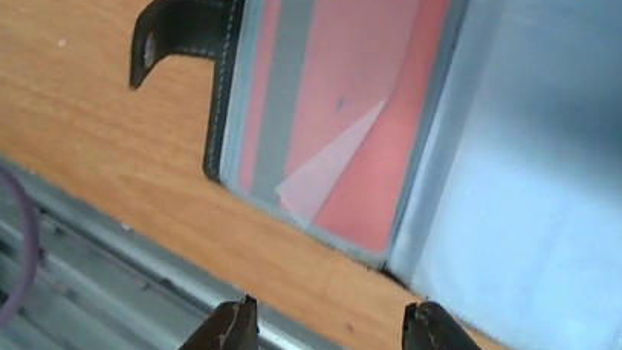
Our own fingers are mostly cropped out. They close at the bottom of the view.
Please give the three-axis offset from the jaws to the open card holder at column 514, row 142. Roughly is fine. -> 0.04 meters right, 0.00 meters up and 0.06 meters forward
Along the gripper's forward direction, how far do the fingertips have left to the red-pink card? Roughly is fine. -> approximately 0.08 meters
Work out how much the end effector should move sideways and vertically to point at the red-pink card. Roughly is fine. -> 0.01 meters right and 0.01 meters up
